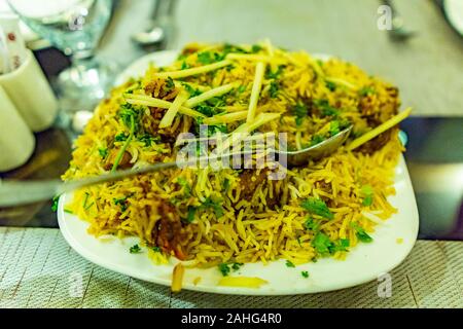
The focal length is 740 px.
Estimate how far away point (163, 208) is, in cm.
49.2
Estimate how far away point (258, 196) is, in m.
0.522
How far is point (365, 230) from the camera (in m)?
0.528
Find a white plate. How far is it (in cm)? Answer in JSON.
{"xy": [274, 270], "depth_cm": 50.2}
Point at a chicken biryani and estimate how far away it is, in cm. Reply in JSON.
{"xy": [242, 193], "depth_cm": 51.7}
